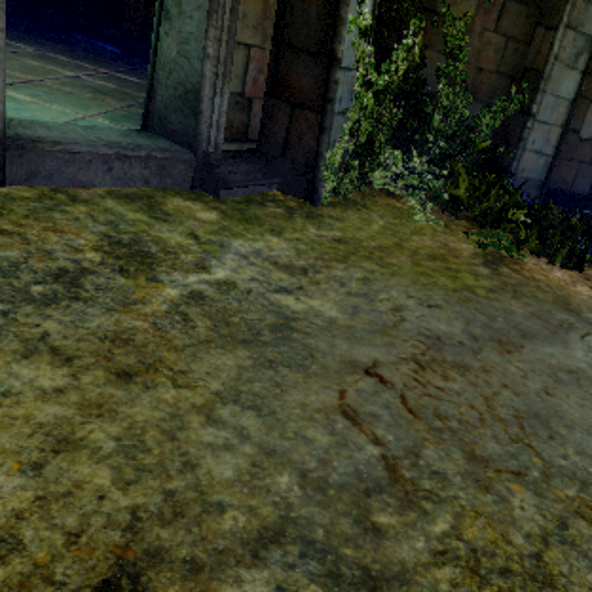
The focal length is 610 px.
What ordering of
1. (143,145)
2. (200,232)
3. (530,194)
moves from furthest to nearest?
1. (530,194)
2. (143,145)
3. (200,232)

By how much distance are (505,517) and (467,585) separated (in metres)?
0.45

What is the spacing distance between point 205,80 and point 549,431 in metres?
4.06

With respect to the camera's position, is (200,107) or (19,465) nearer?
(19,465)

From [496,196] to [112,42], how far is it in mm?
8884

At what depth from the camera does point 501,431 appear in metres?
2.84

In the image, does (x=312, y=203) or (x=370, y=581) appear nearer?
(x=370, y=581)

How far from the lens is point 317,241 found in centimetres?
516

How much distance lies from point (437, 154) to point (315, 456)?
6.37m

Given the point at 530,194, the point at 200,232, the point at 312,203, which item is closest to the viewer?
the point at 200,232

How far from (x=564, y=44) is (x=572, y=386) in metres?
6.13

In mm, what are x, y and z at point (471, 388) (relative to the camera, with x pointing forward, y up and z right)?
(3181, -503, 957)

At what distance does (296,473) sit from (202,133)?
4012mm

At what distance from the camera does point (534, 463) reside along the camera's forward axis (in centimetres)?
265

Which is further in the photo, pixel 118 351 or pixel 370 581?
pixel 118 351

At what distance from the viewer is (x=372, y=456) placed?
244 cm

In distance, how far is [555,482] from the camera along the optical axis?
2552 millimetres

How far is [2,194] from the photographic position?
450 centimetres

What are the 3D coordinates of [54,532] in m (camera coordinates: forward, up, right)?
(1.78, -0.69, -0.69)

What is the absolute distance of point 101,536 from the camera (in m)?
1.80

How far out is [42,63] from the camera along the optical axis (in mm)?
9295

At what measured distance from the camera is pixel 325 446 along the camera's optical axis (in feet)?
8.00

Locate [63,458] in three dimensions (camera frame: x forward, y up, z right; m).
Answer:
(2.07, -0.55, -0.77)
